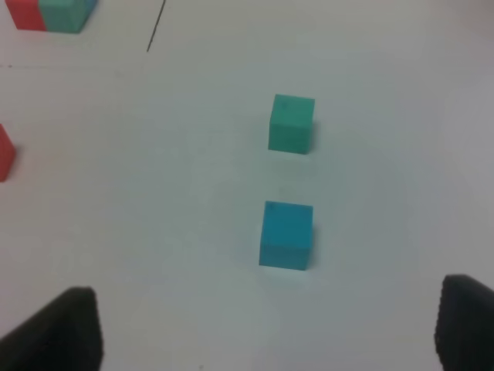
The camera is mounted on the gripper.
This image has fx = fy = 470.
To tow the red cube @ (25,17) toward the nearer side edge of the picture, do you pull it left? Yes.
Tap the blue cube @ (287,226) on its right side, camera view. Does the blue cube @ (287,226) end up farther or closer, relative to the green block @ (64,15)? Closer.
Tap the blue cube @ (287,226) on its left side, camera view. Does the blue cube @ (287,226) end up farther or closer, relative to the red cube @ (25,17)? Farther.
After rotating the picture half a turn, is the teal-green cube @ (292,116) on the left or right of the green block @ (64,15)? Left.
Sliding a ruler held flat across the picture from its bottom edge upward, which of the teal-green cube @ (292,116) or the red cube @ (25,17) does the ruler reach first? The teal-green cube.
